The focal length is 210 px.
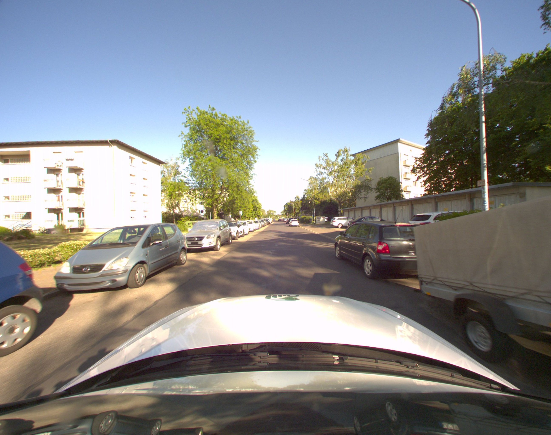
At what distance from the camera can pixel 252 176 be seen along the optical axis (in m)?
39.3

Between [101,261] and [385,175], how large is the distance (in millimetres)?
48056

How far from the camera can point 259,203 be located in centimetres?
7249

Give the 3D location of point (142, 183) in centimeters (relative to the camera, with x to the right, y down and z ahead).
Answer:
(-2328, -548, 3514)

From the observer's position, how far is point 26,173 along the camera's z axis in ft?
101

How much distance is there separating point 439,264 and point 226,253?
8.03 meters

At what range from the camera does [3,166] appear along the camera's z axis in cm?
3092

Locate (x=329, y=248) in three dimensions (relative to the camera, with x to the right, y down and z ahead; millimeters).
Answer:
(2517, 1573, 10267)

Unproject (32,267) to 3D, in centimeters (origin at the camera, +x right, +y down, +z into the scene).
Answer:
(-345, 71, 288)

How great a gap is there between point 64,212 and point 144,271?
35.9m

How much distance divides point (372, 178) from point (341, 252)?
44.0 m

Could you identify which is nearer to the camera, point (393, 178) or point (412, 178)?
point (393, 178)

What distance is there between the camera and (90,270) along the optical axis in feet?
15.1

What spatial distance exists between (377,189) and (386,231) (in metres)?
36.2

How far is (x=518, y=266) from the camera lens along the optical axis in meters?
2.01

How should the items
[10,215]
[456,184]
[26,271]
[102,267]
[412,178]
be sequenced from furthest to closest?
[412,178]
[10,215]
[456,184]
[102,267]
[26,271]

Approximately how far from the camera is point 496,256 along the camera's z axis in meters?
2.23

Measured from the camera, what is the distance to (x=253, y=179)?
136 ft

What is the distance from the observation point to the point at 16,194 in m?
30.9

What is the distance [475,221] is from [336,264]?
4.58 meters

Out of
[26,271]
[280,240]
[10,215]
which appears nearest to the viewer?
[26,271]

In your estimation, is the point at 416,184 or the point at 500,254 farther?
the point at 416,184

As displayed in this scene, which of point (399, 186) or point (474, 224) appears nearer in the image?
point (474, 224)
